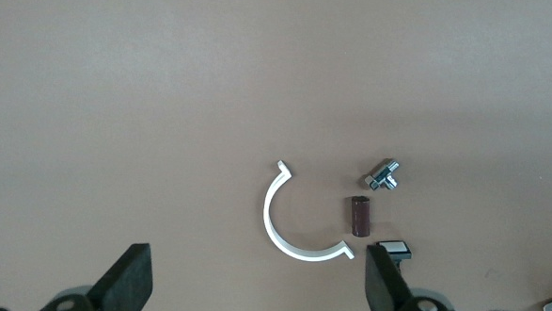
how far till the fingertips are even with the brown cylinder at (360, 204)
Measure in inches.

Still 16.3 in.

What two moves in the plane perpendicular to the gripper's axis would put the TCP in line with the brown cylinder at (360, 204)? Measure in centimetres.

It's 13.7 cm right and 9.7 cm down in the gripper's frame.

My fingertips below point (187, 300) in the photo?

No.

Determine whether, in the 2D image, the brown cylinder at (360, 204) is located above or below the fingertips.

In the 2D image, the brown cylinder at (360, 204) is above the fingertips.

